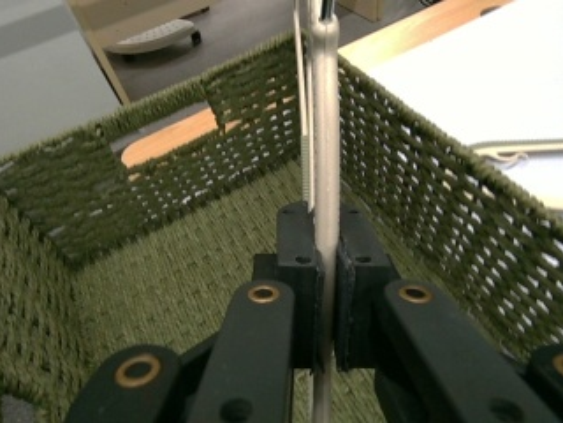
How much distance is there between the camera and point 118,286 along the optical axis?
1.041ft

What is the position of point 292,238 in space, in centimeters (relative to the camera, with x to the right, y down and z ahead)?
(0.3, 0.6, 9.0)

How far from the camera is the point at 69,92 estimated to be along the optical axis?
1.256 meters

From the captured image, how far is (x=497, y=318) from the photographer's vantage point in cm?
24.6

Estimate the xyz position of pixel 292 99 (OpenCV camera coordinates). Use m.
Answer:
(0.010, -0.099, 0.340)

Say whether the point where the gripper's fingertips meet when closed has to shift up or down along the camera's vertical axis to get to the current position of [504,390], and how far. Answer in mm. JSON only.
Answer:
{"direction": "down", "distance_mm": 16}

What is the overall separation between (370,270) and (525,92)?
42.3 cm

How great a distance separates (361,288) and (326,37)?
0.054m

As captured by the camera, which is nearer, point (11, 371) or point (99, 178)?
point (11, 371)

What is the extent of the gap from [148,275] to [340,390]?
0.177m

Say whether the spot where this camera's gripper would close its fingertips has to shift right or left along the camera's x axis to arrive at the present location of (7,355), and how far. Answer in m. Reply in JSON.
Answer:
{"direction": "left", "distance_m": 0.143}

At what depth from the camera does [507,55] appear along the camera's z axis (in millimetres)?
444

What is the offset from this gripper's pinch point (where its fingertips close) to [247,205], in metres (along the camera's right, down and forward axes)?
(-0.040, -0.013, 0.237)

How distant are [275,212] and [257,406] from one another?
0.294 meters

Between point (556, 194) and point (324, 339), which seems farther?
point (556, 194)

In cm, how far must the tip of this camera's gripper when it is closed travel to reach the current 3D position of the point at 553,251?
13.7

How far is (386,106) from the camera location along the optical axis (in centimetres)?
24.3

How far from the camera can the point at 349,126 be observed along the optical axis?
30.0 centimetres

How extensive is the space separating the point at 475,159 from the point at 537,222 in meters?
0.043

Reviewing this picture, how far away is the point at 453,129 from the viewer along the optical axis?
382mm

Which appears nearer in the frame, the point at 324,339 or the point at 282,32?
the point at 324,339

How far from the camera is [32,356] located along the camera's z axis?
206mm

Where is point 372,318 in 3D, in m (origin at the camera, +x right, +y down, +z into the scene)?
(0.019, 0.022, 0.080)

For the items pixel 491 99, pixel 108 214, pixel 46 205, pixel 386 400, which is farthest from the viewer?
pixel 491 99

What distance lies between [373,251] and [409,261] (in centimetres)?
22.5

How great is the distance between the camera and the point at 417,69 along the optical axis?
1.482 ft

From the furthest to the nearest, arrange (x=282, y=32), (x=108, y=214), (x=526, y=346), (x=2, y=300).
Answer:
(x=282, y=32)
(x=108, y=214)
(x=526, y=346)
(x=2, y=300)
